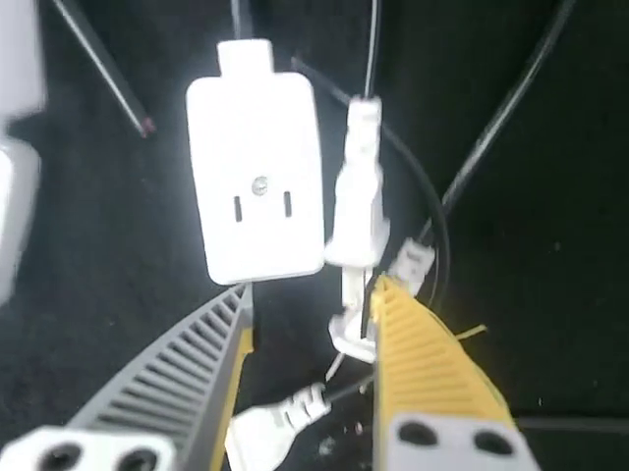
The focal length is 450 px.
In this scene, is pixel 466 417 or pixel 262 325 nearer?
pixel 466 417

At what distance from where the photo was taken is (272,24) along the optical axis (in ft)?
0.355

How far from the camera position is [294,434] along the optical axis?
14.7 centimetres

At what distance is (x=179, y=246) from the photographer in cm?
13.0

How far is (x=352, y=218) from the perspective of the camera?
111 mm

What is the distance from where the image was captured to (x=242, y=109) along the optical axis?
10.0cm

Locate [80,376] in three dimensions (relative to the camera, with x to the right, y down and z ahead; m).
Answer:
(-0.073, 0.048, 0.147)

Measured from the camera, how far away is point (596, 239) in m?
0.134

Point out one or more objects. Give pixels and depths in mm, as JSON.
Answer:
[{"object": "black bench", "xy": [550, 324], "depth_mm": 145}, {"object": "white outlet block", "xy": [257, 177], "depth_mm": 105}]

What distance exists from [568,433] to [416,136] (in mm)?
128

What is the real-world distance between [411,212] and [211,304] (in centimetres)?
6.1

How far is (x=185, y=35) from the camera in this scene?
4.30 inches

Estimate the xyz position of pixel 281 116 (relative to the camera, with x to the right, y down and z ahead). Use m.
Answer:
(-0.005, -0.026, 0.101)

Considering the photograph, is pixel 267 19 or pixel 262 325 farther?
pixel 262 325

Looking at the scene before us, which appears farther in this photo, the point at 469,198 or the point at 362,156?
the point at 469,198

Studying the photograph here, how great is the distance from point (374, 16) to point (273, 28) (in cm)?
2.5

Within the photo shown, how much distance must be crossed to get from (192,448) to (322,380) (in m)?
0.081

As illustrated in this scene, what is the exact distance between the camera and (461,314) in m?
0.143
